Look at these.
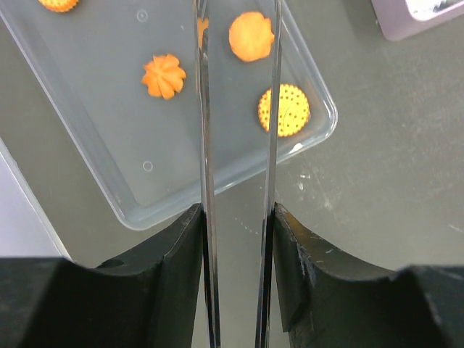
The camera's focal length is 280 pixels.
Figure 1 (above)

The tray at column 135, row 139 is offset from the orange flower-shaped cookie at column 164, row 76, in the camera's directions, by 3.8 cm to the left, 5.7 cm down and 2.8 cm forward.
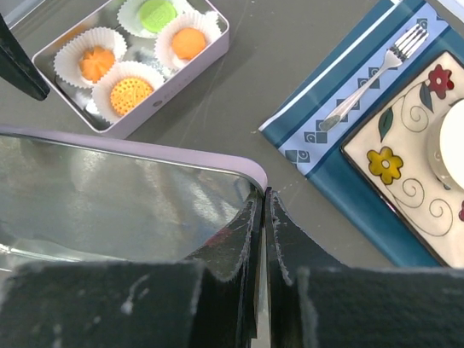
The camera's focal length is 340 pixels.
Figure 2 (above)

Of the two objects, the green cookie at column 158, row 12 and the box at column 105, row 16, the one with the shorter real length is the green cookie.
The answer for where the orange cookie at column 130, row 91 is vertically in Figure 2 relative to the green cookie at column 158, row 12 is down.
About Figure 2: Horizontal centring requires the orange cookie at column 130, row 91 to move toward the right.
